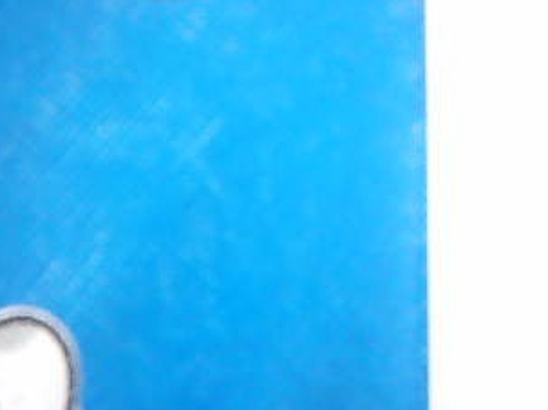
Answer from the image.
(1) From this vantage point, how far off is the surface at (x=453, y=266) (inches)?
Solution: The surface at (x=453, y=266) sits about 11.3in away.
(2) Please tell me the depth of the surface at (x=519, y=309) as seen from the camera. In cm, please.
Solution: It's 29.2cm away.
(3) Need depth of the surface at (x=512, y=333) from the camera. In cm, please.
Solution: The camera is 29.1cm from the surface at (x=512, y=333).
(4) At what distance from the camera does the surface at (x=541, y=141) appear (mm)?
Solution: About 301mm.
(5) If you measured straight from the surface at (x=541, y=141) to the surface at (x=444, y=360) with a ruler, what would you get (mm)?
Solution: Estimated: 85mm.
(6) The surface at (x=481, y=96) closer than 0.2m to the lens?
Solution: nope
